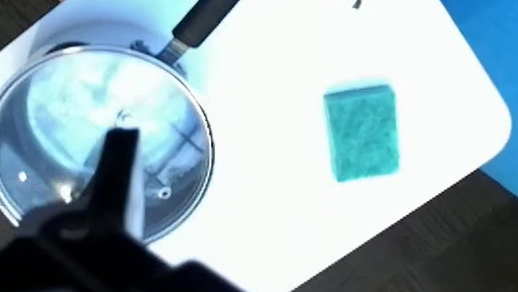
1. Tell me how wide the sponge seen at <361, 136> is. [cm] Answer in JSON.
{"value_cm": 6.1}
